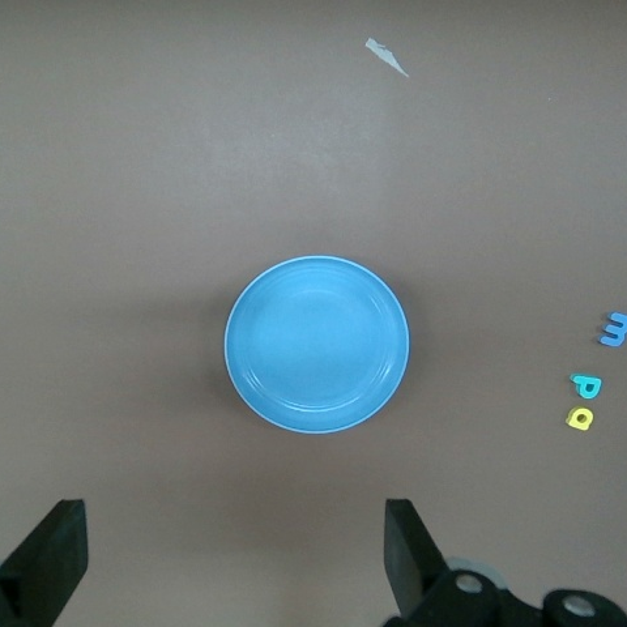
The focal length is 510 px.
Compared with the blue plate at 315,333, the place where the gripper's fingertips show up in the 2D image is lower.
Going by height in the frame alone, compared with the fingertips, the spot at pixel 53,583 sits lower.
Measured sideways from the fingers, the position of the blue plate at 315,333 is 6.0 centimeters right.
